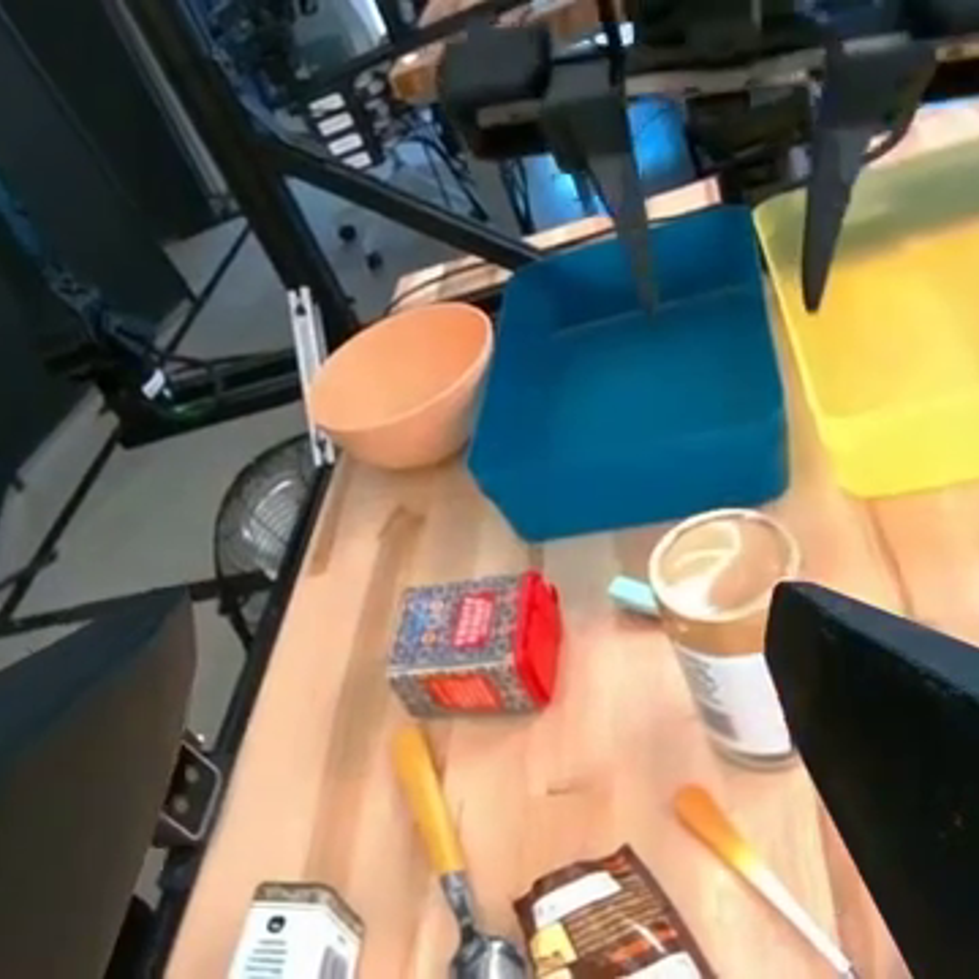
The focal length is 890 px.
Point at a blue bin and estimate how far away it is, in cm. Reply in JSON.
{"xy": [632, 409], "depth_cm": 62.4}
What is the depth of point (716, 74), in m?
0.30
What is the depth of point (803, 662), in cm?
10.9
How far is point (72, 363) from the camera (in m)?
0.82
